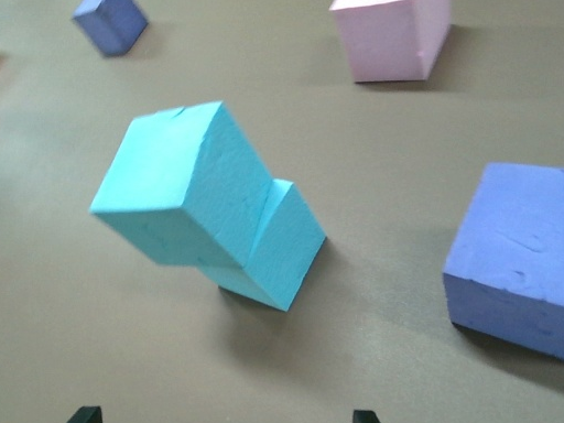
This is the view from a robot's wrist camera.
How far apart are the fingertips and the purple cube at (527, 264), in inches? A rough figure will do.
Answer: 5 inches
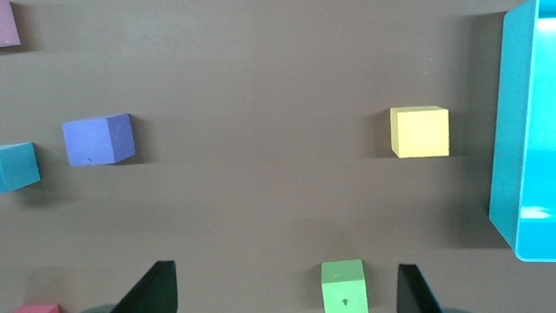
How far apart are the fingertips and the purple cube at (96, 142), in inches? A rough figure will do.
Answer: 17 inches
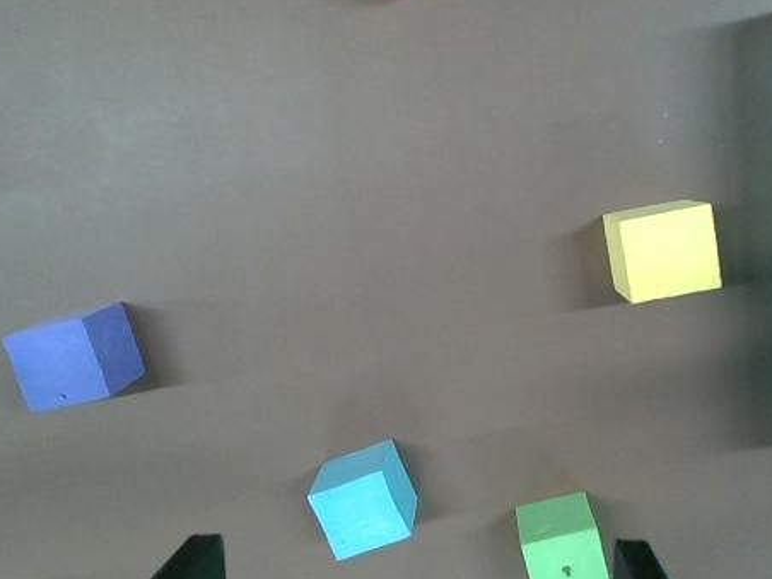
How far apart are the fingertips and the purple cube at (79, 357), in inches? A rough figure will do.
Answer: 16 inches
